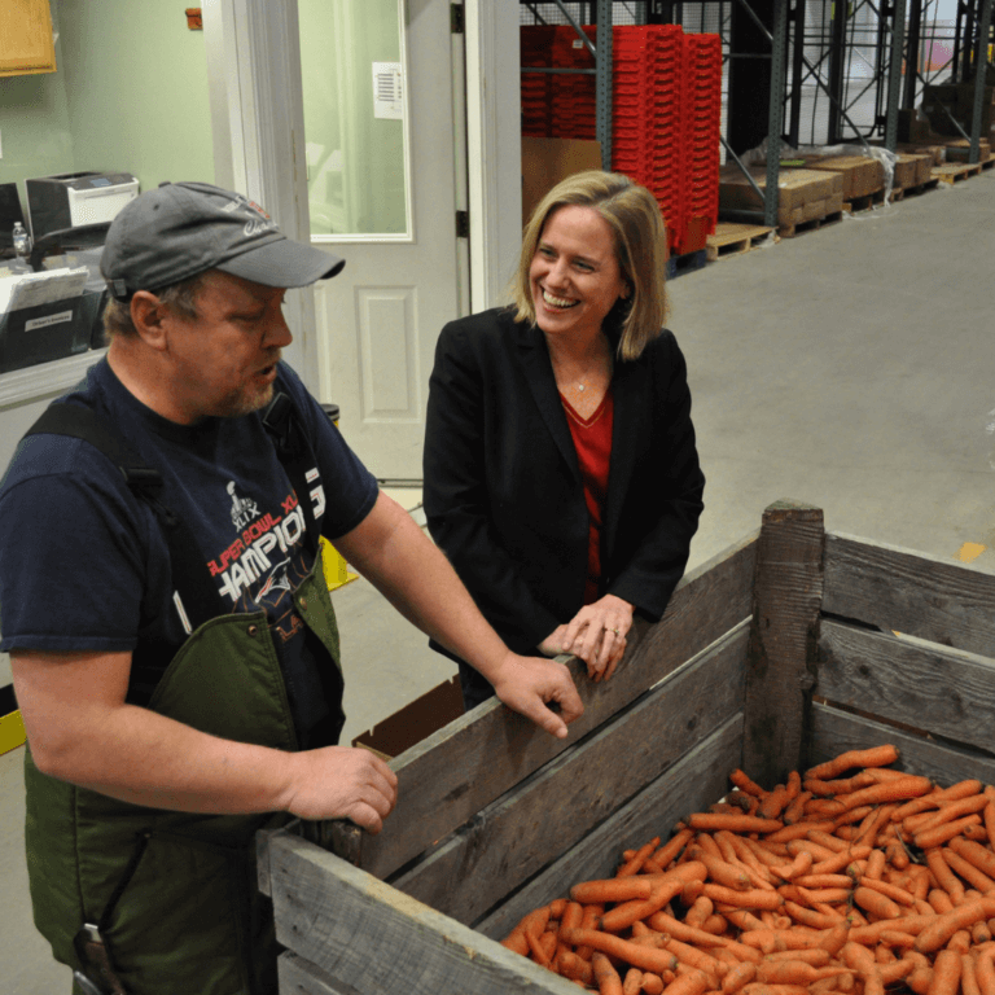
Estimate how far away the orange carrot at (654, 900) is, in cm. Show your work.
Edges: (603, 929), (703, 864)
Actual size ≈ 21.5 cm
Size in the image = √((703 - 603)² + (929 - 864)²) = 119 px
Focal length ≈ 1140 px
Distance = focal length · actual size / size in the image = 1140 · 21.5 / 119 = 206.0 cm
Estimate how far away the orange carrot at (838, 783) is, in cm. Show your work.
Edges: (803, 787), (874, 779)
Actual size ≈ 15.1 cm
Size in the image = √((874 - 803)² + (787 - 779)²) = 71 px
Distance = focal length · actual size / size in the image = 1140 · 15.1 / 71 = 242.5 cm
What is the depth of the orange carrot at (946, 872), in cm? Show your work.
Edges: (928, 849), (961, 902)
Actual size ≈ 11.9 cm
Size in the image = √((961 - 928)² + (902 - 849)²) = 62 px
Distance = focal length · actual size / size in the image = 1140 · 11.9 / 62 = 218.8 cm
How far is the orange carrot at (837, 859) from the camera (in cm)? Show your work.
Edges: (813, 874), (870, 846)
Actual size ≈ 12.2 cm
Size in the image = √((870 - 813)² + (874 - 846)²) = 64 px
Distance = focal length · actual size / size in the image = 1140 · 12.2 / 64 = 217.3 cm
